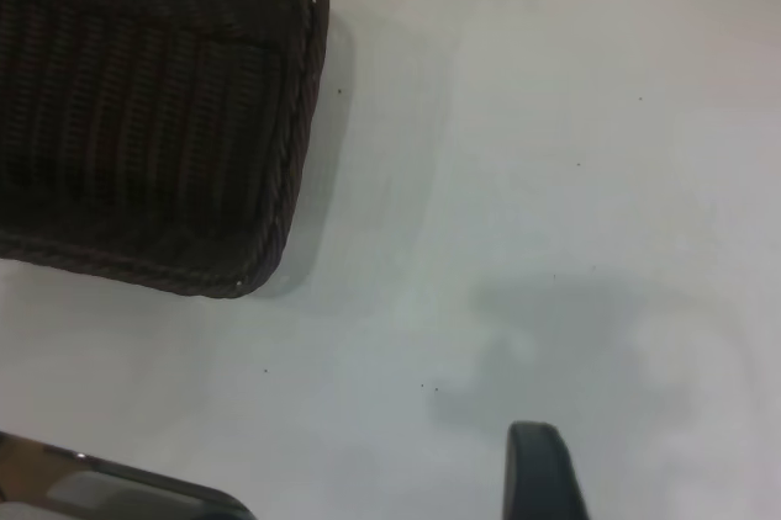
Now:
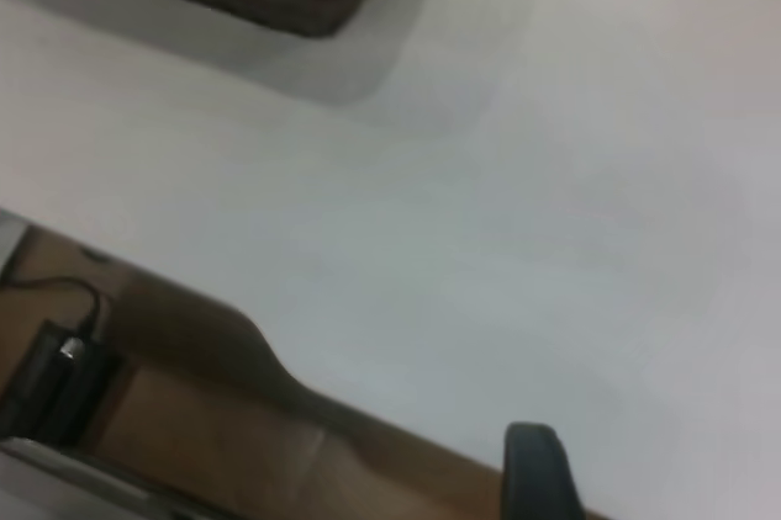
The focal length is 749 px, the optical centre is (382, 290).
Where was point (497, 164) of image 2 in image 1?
[425, 335]
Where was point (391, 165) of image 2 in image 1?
[336, 349]
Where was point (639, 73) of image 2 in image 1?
[538, 230]
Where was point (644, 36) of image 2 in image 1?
[539, 193]
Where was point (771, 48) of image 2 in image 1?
[656, 187]
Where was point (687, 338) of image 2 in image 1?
[601, 468]
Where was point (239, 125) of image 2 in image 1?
[201, 331]
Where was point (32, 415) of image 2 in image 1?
hidden
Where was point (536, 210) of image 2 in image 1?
[463, 372]
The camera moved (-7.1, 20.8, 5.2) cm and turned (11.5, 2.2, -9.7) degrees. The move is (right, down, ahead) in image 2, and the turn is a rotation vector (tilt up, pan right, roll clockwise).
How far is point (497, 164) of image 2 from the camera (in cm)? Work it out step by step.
In image 1: (425, 335)
Lens distortion: small
Corrected for the turn = (425, 335) rotated by (-11.5, -2.2, 9.7) degrees = (376, 493)
Parallax in y = 493 - 164 = 329 px
Pixels from centre = 493 - 290 = 203 px
Depth = (focal length * move down - pixels from centre * move ahead) / parallax = (749 * 20.8 - 203 * 5.2) / 329 = (15579.2 - 1055.6) / 329 = 14523.6 / 329 = 44.1 cm
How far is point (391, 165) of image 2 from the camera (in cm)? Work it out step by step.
In image 1: (336, 349)
Lens distortion: small
Corrected for the turn = (336, 349) rotated by (-11.5, -2.2, 9.7) degrees = (282, 493)
Parallax in y = 493 - 165 = 328 px
Pixels from centre = 493 - 290 = 203 px
Depth = (focal length * move down - pixels from centre * move ahead) / parallax = (749 * 20.8 - 203 * 5.2) / 328 = (15579.2 - 1055.6) / 328 = 14523.6 / 328 = 44.3 cm
